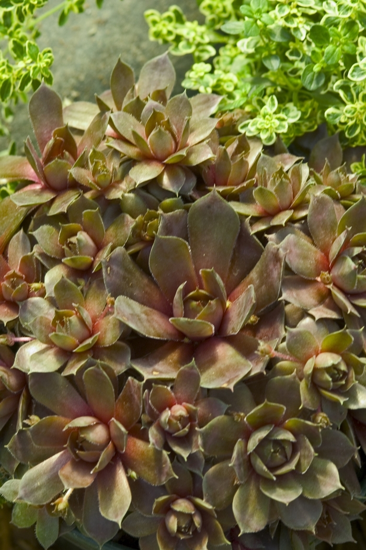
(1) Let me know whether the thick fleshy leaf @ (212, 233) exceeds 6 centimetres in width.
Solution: no
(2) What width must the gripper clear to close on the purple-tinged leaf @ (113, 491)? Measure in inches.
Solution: around 0.6 inches
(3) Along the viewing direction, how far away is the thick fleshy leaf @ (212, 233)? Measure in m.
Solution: around 0.439 metres
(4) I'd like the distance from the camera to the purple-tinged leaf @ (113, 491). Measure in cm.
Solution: around 41.1 centimetres
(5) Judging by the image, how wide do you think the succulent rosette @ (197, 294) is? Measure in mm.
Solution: around 95 millimetres
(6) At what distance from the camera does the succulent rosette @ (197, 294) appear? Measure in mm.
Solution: around 431 millimetres
